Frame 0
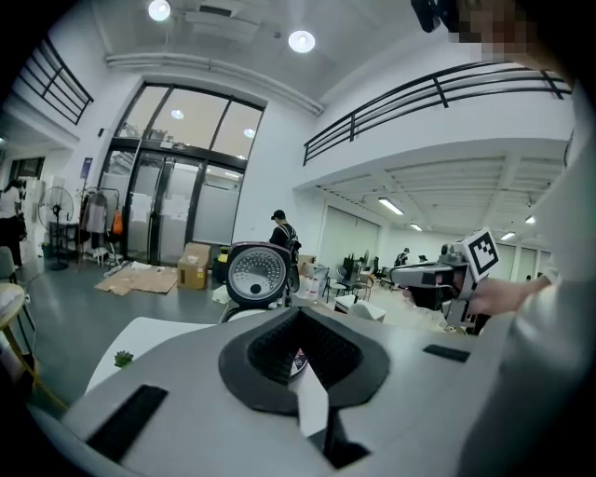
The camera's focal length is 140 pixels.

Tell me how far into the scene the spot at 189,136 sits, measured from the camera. I'd estimate 2.25m.
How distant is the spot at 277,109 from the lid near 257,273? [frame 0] My estimate is 4.29m.
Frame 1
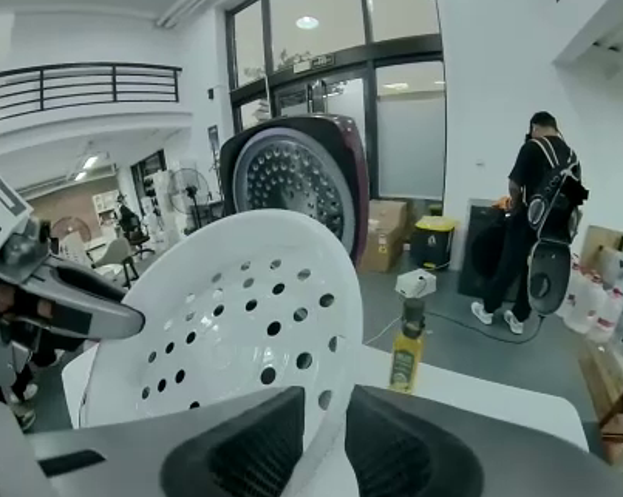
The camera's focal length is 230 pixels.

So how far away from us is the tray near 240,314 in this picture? I'd say 0.17m.
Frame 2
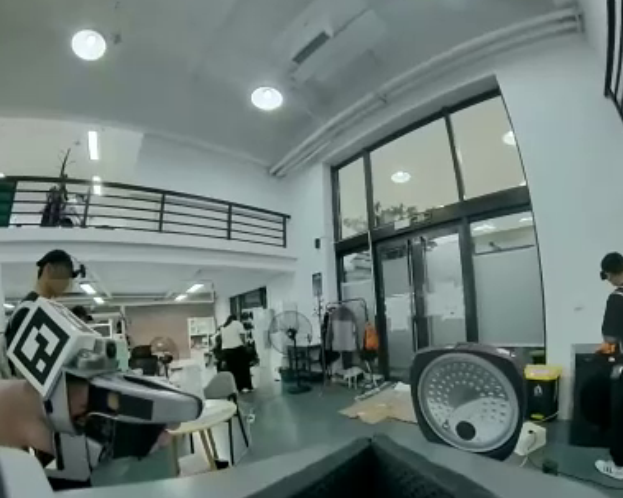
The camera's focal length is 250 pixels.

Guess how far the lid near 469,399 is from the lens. About 0.37m from the camera.
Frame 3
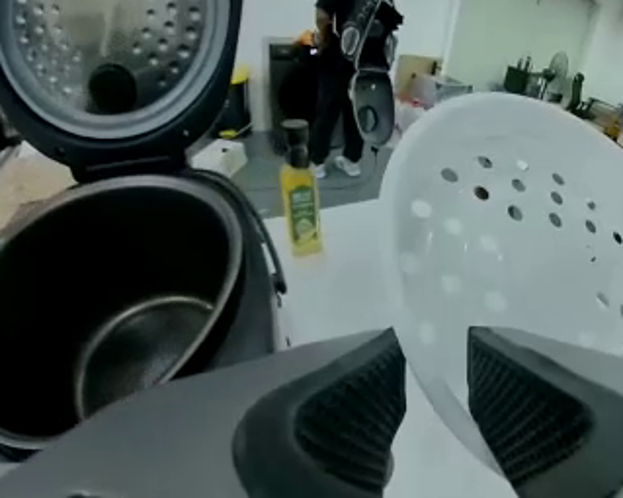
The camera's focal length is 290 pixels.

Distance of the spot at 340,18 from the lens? About 1.29m.
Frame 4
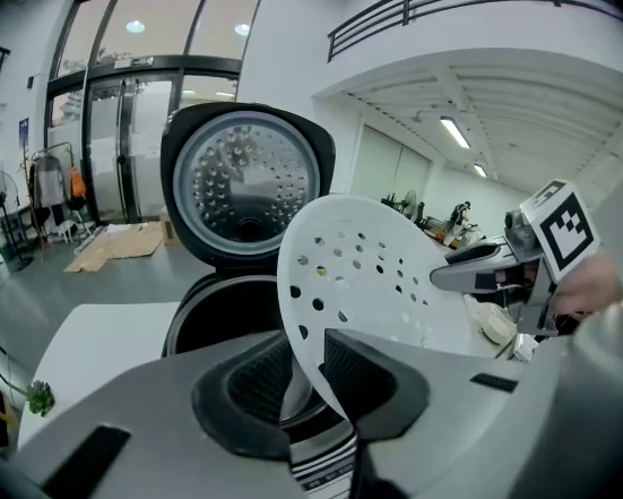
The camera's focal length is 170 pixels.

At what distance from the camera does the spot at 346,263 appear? Estimated at 0.16m.
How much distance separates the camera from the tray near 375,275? Its depth is about 0.16m.
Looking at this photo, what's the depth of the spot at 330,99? I'd say 2.39m.
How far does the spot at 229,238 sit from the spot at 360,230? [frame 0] Estimated: 4.25m.
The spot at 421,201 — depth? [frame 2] Somewhere near 3.70m.
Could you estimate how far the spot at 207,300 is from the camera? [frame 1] I'd say 0.19m.
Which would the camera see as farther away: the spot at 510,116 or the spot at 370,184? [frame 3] The spot at 370,184 is further.
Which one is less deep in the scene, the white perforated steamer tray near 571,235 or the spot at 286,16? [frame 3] the white perforated steamer tray near 571,235
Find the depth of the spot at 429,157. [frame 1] The depth is 2.60m.
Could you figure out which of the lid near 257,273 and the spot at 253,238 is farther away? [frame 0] The farther one is the spot at 253,238.
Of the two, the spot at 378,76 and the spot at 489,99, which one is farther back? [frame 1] Farther: the spot at 378,76
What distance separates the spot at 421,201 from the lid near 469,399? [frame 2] ~3.76m
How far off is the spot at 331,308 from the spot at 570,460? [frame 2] About 3.80m, straight-line.
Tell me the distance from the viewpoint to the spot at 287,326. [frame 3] It's roughly 0.39m from the lens.
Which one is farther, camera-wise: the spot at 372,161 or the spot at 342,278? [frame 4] It would be the spot at 372,161.
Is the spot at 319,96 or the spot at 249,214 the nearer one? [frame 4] That's the spot at 249,214.
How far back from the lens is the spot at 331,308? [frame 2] Looks like 4.18m.
